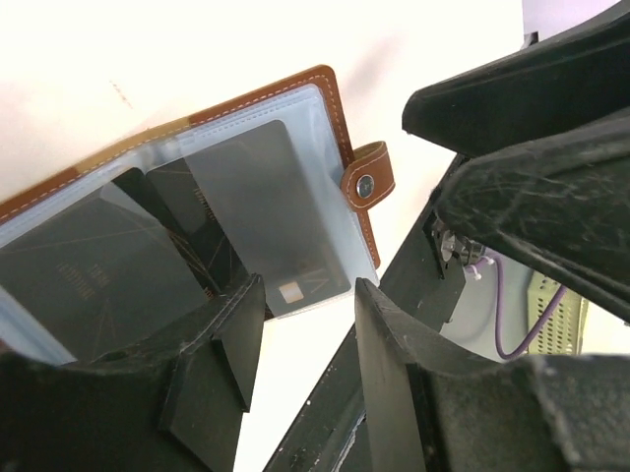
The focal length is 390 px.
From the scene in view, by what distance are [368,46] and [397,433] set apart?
0.774ft

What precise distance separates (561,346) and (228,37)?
0.757 metres

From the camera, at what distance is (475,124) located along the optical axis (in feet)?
0.440

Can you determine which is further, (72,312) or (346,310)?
(346,310)

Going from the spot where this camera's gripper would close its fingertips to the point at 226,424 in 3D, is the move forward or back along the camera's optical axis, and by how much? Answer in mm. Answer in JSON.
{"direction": "back", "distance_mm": 56}

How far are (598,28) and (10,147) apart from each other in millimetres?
181

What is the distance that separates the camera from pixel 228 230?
0.531 feet

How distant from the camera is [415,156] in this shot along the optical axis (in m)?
0.304

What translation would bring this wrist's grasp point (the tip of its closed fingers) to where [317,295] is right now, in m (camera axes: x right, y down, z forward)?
(0.004, 0.009, 0.029)

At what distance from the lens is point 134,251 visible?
0.138 metres

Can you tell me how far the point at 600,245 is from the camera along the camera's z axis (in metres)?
0.079

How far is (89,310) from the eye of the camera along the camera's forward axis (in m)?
0.128

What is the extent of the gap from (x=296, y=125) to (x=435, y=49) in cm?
22.5

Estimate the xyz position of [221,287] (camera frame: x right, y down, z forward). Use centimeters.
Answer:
(-4.3, 2.1, 16.9)

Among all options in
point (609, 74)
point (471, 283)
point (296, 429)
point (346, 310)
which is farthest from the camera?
point (471, 283)

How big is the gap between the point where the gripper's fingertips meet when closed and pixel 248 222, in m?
0.036

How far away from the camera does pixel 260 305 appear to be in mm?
138

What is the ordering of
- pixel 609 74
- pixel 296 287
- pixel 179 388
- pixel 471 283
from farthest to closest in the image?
1. pixel 471 283
2. pixel 296 287
3. pixel 609 74
4. pixel 179 388

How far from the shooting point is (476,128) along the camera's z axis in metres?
0.135

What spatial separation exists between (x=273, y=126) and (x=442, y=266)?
266 mm

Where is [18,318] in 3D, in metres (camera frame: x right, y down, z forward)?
(-0.090, 0.023, 0.114)

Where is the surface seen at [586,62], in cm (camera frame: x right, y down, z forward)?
(8.5, -5.6, 12.1)

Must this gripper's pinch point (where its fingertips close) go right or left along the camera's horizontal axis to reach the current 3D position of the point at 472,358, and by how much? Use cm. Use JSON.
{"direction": "right", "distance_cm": 3.3}

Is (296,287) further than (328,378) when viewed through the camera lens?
No

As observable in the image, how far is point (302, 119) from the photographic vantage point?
14.1cm

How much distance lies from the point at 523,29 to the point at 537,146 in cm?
54.5

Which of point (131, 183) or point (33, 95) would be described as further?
point (131, 183)
